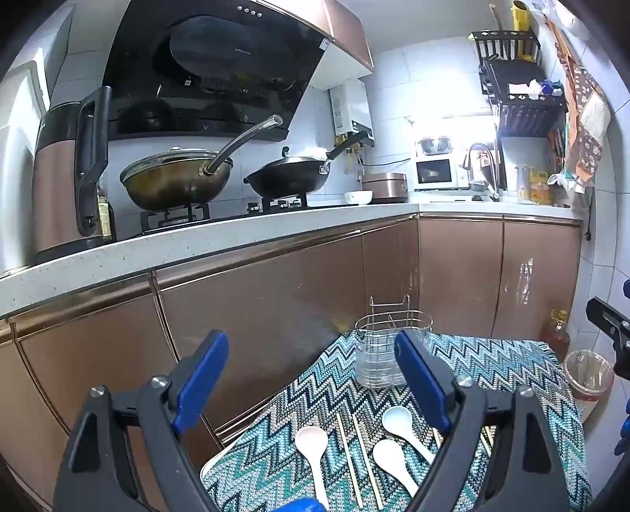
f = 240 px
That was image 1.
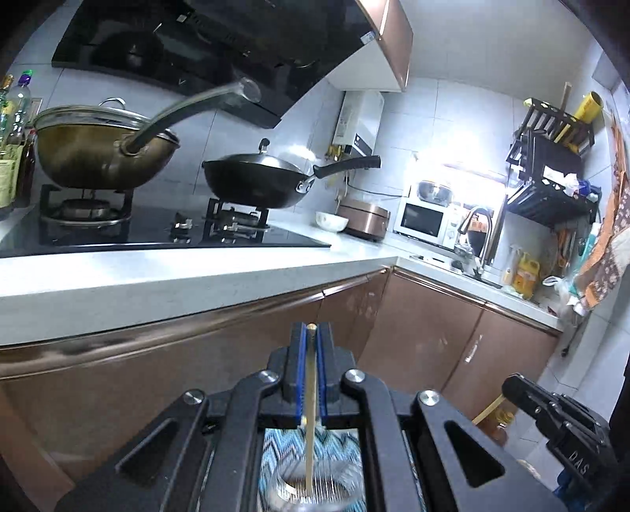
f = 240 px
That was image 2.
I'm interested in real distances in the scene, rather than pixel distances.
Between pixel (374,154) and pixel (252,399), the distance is one hundred seventy-five centimetres.
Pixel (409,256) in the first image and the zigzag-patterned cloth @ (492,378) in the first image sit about seventy-five centimetres from each other.
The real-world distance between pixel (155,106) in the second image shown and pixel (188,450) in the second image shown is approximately eighty-two centimetres.
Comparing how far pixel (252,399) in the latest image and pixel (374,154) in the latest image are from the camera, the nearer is pixel (252,399) in the latest image.
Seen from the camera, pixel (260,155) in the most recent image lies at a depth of fifty-six centimetres.
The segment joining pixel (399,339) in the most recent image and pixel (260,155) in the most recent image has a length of ninety-two centimetres.
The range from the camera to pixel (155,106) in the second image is fifty centimetres.
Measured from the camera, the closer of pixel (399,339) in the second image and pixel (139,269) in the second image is pixel (139,269) in the second image.
